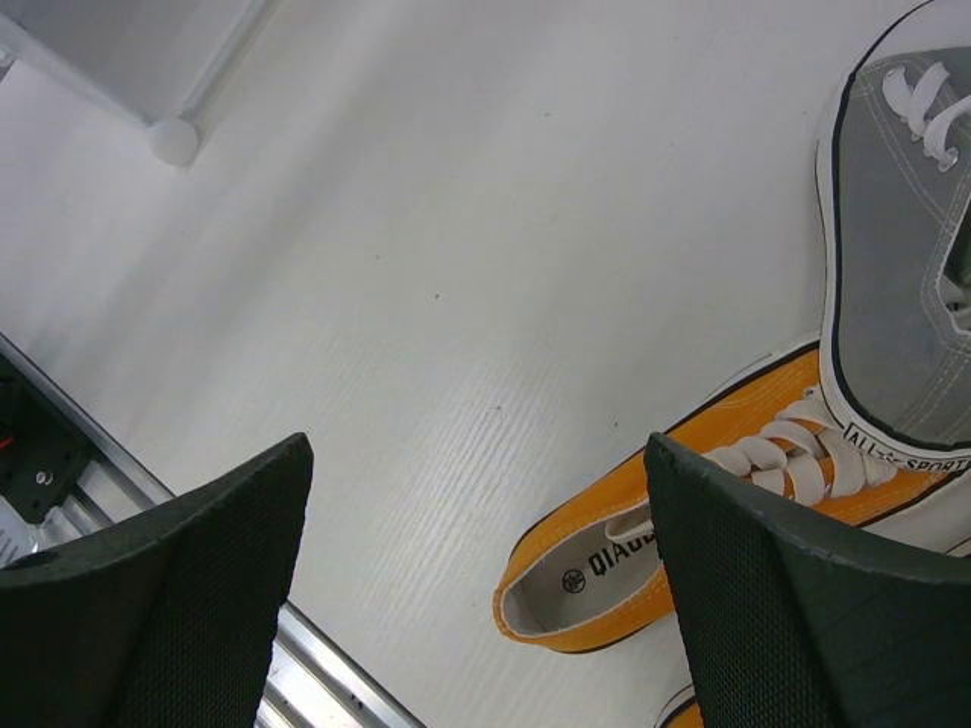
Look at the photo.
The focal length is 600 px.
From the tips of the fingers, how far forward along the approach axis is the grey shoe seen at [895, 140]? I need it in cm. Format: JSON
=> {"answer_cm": 16.0}
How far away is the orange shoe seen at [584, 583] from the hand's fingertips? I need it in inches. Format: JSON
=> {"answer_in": 6.8}
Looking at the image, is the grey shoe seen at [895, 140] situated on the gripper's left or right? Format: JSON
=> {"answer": "right"}
